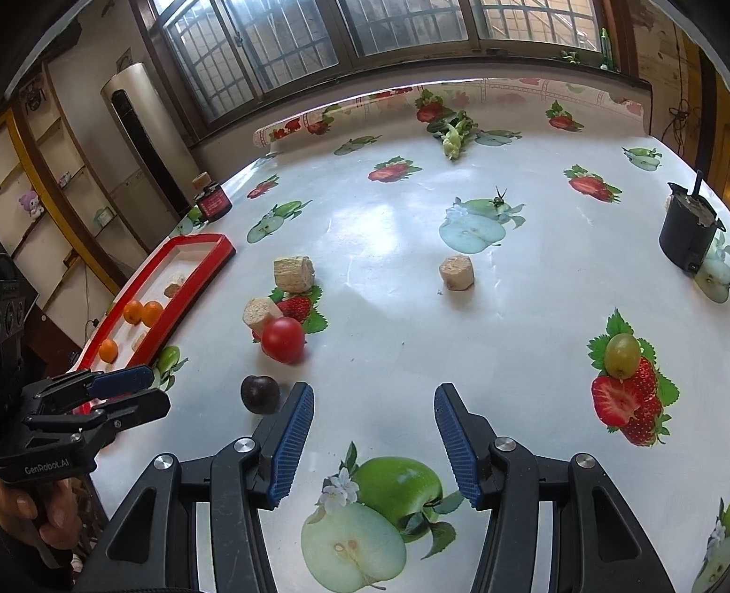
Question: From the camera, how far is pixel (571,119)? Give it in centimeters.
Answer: 37.5 centimeters.

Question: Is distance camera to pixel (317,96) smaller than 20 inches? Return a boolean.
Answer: False

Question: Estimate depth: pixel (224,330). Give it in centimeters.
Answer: 25.8 centimeters.

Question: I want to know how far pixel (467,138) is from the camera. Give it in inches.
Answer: 15.9 inches.

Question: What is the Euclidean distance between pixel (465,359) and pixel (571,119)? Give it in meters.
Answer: 0.555 meters.

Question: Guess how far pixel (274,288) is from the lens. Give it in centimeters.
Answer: 27.5 centimeters.

